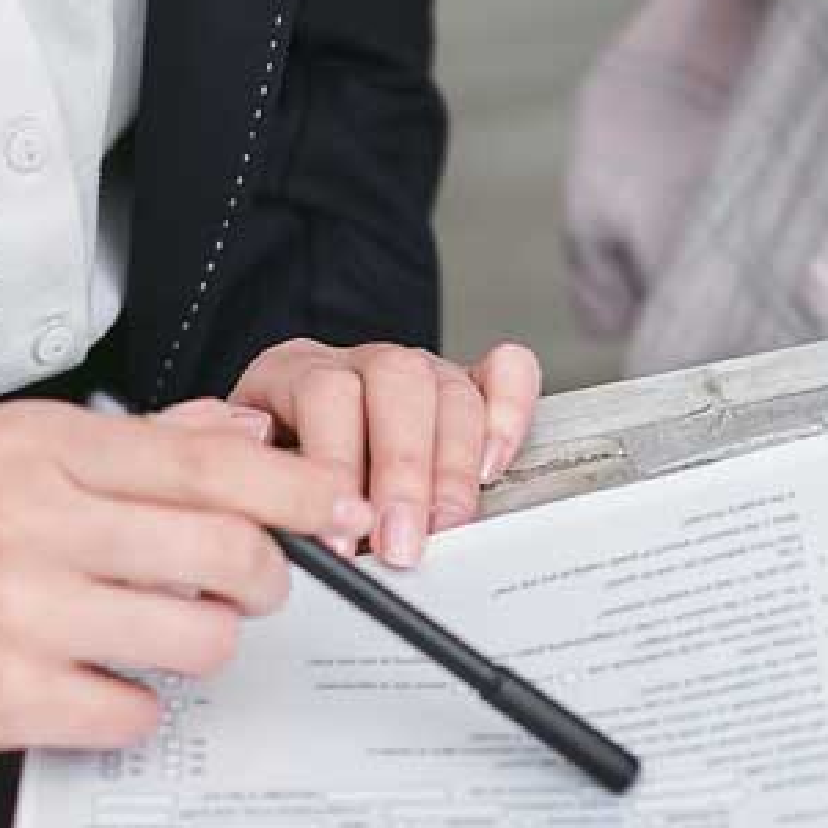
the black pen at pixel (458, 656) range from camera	777 mm
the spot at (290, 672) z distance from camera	808 mm
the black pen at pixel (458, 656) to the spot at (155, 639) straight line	65 mm
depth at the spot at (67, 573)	771 mm
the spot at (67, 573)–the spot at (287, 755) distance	62 mm
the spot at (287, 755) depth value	784 mm
